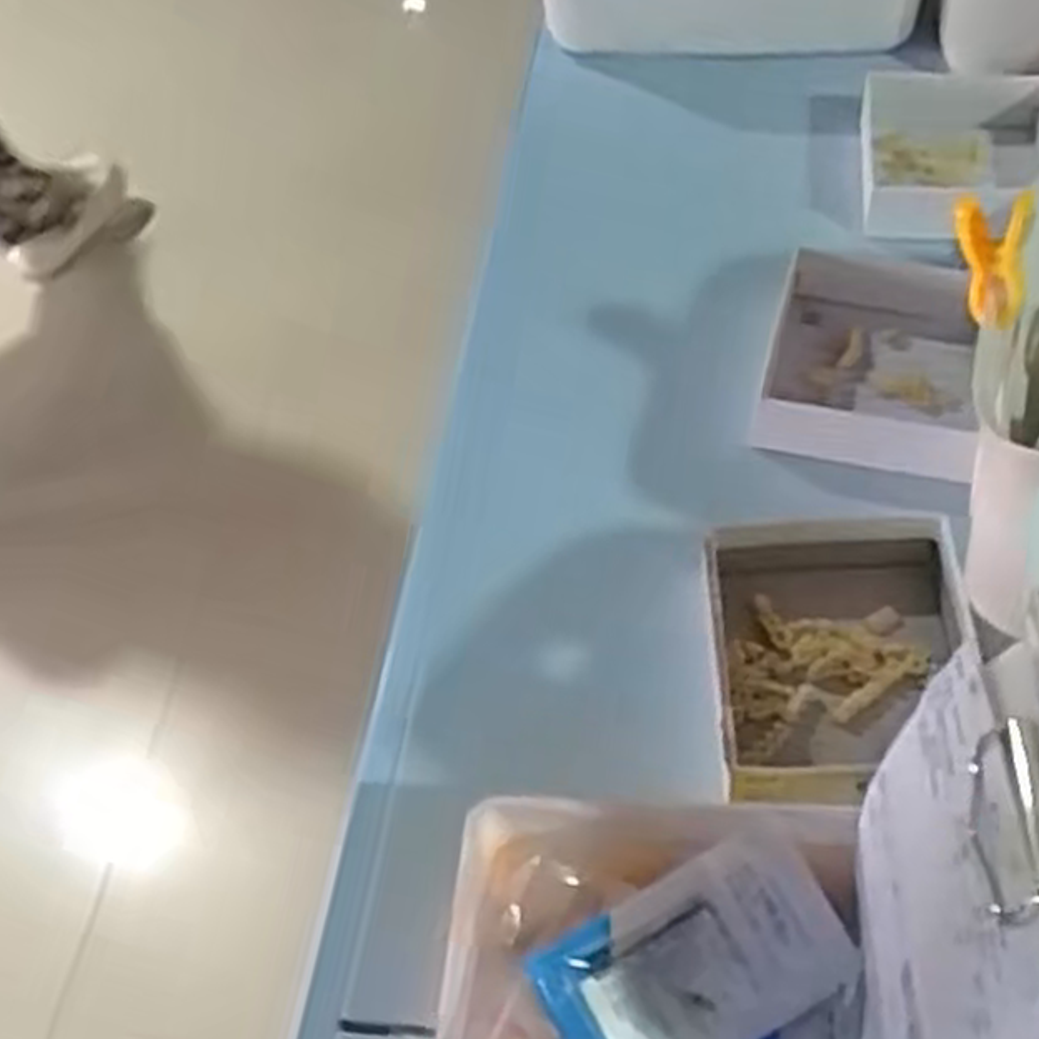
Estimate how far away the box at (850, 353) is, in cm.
73.0
